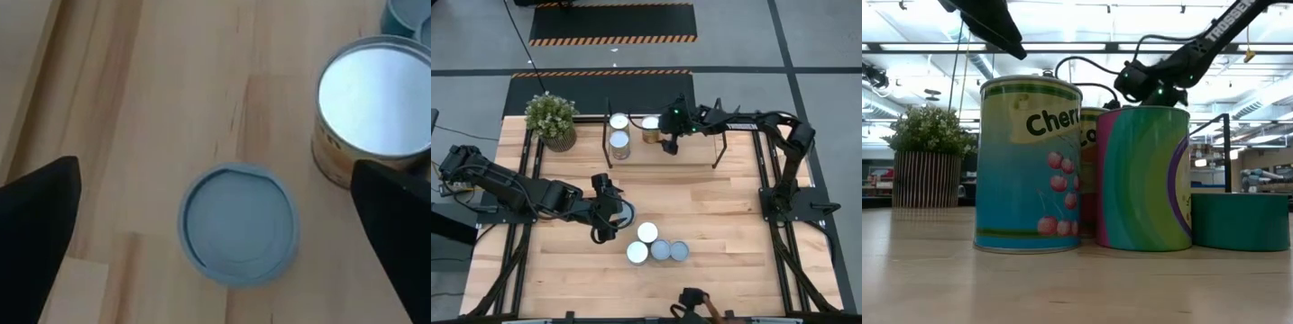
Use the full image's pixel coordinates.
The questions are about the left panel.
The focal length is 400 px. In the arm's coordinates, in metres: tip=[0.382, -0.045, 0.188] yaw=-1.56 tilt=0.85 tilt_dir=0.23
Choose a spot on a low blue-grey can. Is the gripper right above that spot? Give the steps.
Low blue-grey can: at (237, 224)
Going straight down, the gripper lands at: (261, 245)
Gap right in the picture ≈ -0.012 m
Gap up in the picture ≈ 0.011 m
Picture right, in the arm's axes = (cos(yaw), sin(yaw)) = (cos(-1.56), sin(-1.56)) = (0.011, -1.000)
Picture up, in the arm's axes = (-sin(yaw), cos(yaw)) = (1.000, 0.011)
Move = gap right * picture right + gap up * picture up = -0.012 * (0.011, -1.000) + 0.011 * (1.000, 0.011) = (0.011, 0.012) m
Goal = tip + move = (0.382, -0.045) + (0.011, 0.012) = (0.393, -0.033) m
Distance to move = sqrt(0.011^2 + 0.012^2) = 0.016 m
Lined up (within 0.02 m)? 0.016 < 0.02, so yes
